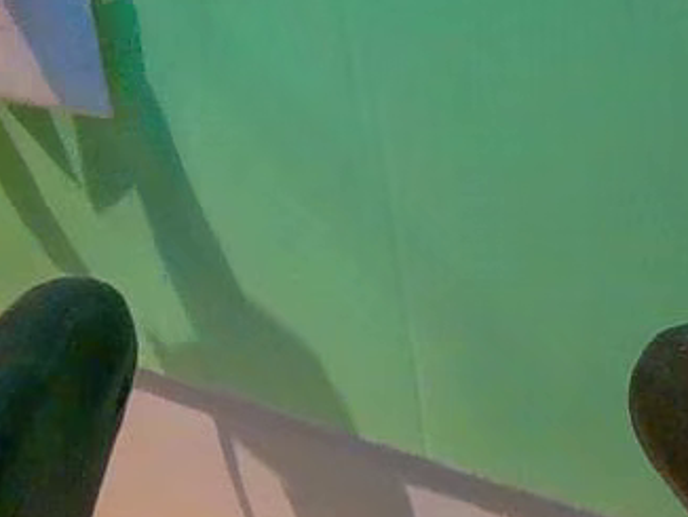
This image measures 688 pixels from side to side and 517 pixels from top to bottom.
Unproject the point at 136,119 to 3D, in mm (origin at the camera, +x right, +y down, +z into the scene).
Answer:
(-78, -52, 318)

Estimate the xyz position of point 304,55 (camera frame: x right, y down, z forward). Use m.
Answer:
(-0.012, -0.061, 0.259)

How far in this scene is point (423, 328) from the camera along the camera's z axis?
33.0cm

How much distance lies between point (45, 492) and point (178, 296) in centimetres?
33.4

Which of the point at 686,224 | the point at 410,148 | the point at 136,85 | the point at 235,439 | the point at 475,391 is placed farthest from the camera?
the point at 235,439

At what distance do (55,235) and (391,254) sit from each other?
18.8cm

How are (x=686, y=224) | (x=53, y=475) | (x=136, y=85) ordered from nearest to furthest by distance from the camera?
(x=53, y=475)
(x=686, y=224)
(x=136, y=85)

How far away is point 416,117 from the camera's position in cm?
25.7

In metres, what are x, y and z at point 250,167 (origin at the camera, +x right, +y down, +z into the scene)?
(-0.035, -0.033, 0.309)

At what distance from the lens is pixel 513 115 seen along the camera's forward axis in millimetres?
240

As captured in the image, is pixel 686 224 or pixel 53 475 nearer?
pixel 53 475

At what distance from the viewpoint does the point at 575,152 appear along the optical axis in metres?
0.240

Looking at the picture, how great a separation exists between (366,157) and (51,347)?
0.203m

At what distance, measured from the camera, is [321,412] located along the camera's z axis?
1.374 feet

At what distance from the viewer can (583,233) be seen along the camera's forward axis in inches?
10.17

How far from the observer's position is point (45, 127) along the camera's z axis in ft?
1.143

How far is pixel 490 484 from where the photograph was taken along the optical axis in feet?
1.333

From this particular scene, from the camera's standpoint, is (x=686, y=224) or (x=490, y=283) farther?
(x=490, y=283)

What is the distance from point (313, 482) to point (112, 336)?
1.418 feet

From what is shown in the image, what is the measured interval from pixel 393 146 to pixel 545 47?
6.3cm

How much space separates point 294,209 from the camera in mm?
314

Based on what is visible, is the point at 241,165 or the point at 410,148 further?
the point at 241,165

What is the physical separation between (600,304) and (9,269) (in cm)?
32.2
